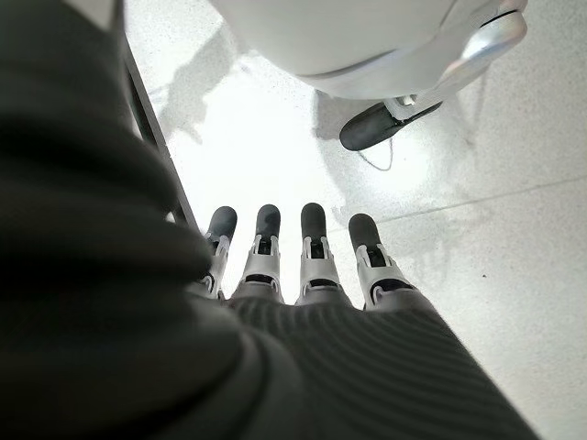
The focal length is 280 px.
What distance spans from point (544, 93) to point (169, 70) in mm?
751

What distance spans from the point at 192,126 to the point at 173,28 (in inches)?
8.50

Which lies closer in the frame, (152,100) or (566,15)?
(566,15)

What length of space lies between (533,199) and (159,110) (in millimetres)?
813

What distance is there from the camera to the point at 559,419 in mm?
613

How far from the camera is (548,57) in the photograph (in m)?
0.523

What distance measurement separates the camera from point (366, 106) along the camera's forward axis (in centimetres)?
61.3

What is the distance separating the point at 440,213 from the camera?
61.3 centimetres

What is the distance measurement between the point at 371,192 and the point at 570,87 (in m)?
0.369

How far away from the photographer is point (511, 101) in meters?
0.545

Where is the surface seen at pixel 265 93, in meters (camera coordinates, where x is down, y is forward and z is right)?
(-0.245, 0.657, -0.021)

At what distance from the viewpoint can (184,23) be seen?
0.672 meters

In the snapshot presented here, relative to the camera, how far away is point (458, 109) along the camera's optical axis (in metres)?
0.570

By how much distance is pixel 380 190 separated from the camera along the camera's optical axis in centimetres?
63.0

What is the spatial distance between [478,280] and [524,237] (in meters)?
0.119

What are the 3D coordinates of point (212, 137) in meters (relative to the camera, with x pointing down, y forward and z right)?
(-0.156, 0.691, -0.148)

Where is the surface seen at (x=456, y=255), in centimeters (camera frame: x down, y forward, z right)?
(11.0, 62.0, 37.8)

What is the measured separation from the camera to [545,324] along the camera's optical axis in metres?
0.600

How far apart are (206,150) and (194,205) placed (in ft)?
0.456
